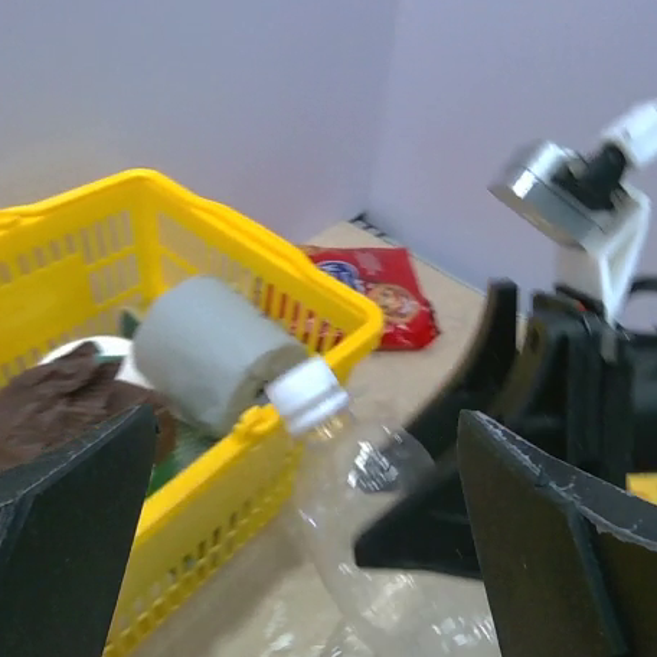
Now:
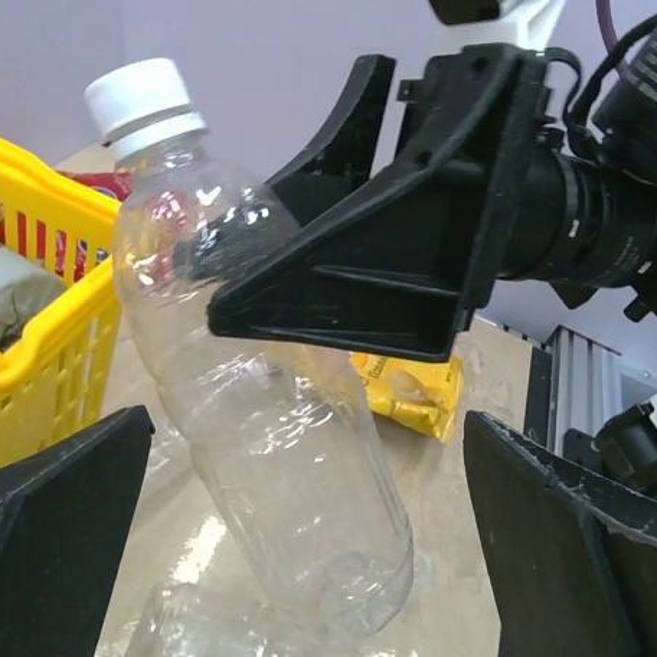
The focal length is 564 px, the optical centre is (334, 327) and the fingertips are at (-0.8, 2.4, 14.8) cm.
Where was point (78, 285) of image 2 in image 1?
[317, 357]
